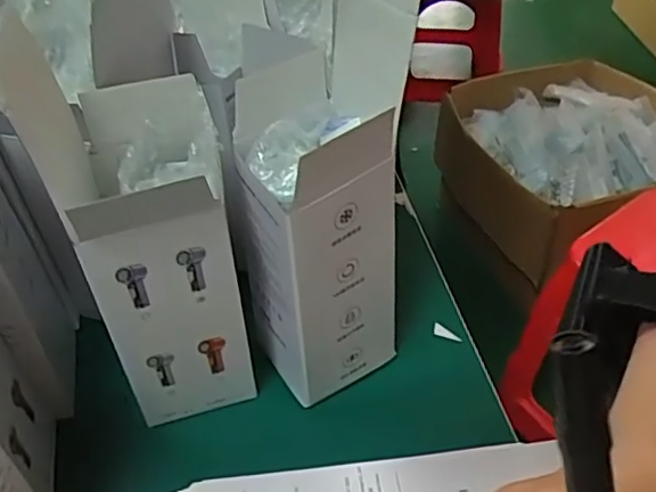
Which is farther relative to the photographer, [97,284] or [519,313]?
[519,313]

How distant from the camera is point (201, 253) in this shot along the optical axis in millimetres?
325

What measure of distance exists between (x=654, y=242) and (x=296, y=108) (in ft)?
2.703

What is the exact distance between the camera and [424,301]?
0.472m

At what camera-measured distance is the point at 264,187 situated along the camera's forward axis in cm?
32.5

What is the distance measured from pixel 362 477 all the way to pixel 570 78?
1.473 metres

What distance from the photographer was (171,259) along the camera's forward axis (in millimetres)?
321

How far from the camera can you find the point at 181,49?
14.97 inches

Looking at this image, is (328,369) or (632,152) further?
(632,152)

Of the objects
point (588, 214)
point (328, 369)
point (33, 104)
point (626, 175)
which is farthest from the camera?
point (626, 175)

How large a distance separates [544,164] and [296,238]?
3.677 feet

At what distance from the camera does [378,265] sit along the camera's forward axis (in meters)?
0.376

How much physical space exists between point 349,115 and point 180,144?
0.306 ft

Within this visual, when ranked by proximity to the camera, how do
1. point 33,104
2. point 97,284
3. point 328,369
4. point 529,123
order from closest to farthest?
point 33,104, point 97,284, point 328,369, point 529,123

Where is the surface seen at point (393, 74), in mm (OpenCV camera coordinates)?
(33, -86, 325)

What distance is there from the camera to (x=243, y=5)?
1.402 feet

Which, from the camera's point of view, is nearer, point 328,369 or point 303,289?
point 303,289

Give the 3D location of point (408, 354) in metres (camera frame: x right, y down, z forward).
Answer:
(0.055, 0.074, 0.441)

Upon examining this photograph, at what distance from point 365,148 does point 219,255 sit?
9.2cm

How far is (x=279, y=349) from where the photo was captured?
407 mm

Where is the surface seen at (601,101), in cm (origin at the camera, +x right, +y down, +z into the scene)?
(61.6, -32.4, 146.1)

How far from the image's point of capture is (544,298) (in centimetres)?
101.9

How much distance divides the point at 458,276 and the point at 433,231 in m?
0.125
